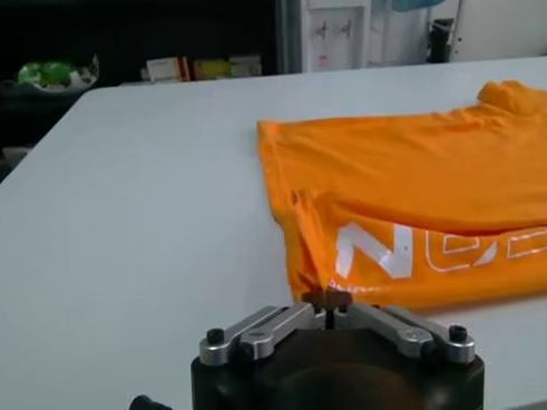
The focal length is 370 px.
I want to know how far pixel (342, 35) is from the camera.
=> 1523 mm
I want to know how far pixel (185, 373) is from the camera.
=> 213 mm
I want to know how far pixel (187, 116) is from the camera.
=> 529 mm
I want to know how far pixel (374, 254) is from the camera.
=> 270 mm
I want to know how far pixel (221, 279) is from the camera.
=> 271 mm
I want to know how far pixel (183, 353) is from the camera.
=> 224 mm
